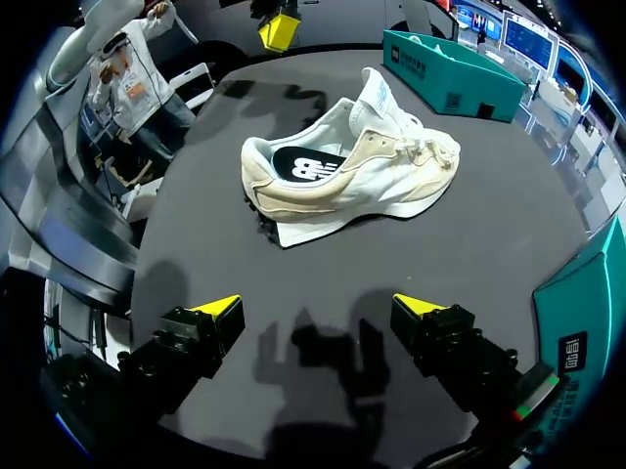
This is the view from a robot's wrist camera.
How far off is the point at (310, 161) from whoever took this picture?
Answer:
21.3 centimetres.
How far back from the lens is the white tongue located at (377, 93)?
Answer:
14.1 centimetres.
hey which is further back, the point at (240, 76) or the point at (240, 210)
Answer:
The point at (240, 76).
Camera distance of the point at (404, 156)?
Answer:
19.4 centimetres.
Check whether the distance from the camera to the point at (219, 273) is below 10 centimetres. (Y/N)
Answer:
N.
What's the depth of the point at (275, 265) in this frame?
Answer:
23.5 centimetres.
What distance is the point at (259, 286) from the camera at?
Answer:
22.4 centimetres.
